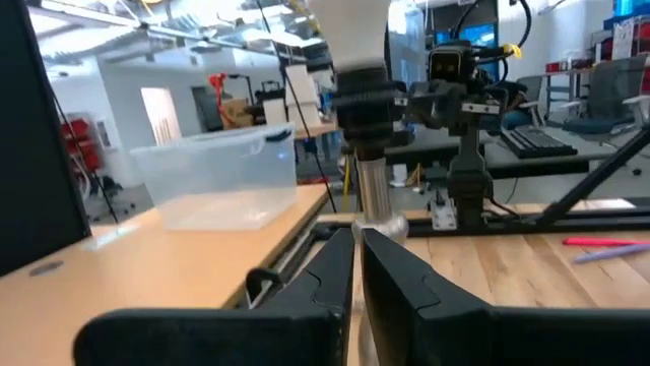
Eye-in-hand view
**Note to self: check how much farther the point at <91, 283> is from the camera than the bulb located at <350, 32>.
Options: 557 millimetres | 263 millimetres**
557 millimetres

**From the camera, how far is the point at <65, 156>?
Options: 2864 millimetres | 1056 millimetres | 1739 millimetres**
1056 millimetres

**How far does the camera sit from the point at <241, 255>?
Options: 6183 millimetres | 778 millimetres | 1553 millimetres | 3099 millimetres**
778 millimetres

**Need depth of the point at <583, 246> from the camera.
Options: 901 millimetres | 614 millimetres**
614 millimetres

